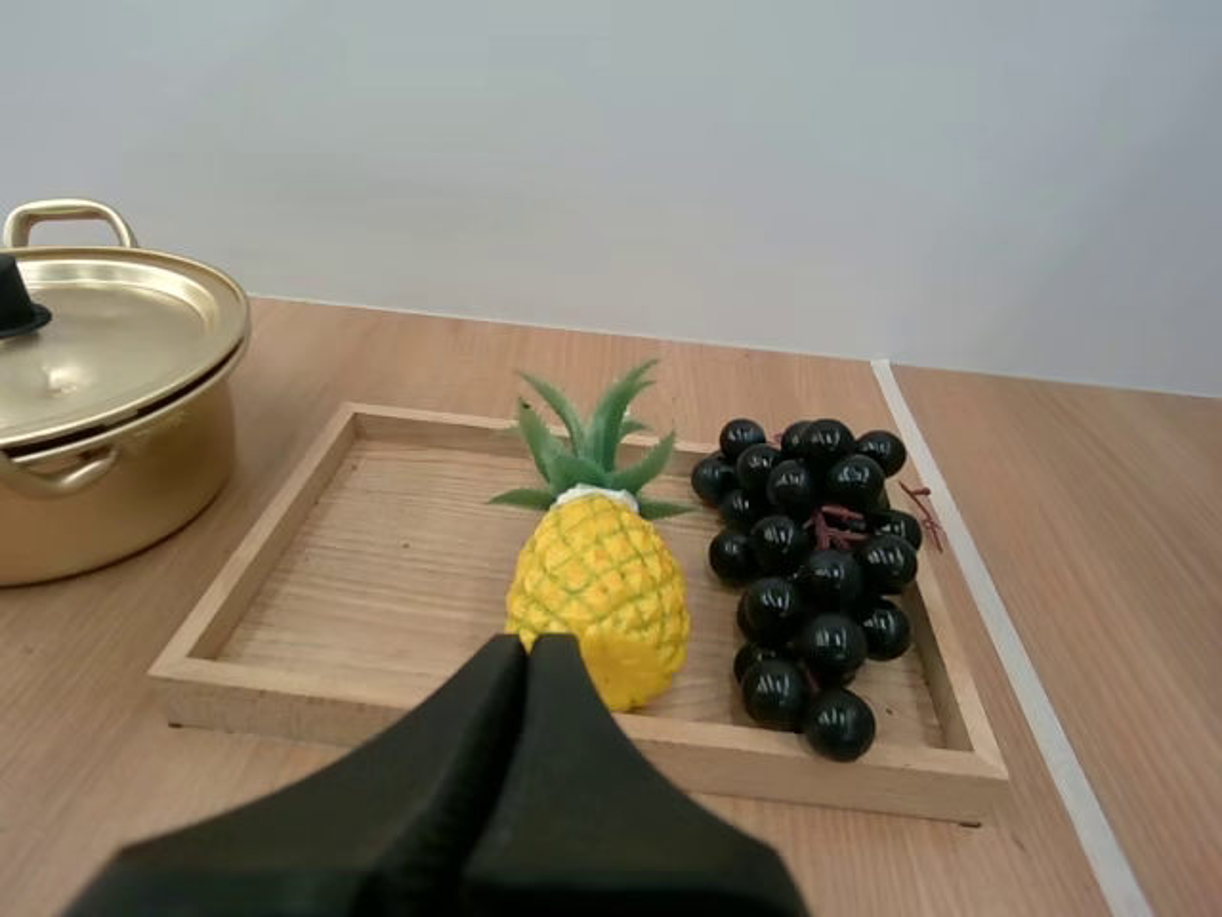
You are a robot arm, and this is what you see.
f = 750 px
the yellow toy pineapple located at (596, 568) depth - 8.5 inches.
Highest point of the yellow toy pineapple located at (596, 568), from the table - 2.6 inches.
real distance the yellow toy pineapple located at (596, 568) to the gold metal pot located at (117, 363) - 7.9 inches.
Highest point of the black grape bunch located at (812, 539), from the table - 2.5 inches.
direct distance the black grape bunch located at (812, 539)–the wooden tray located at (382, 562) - 6.6 inches.
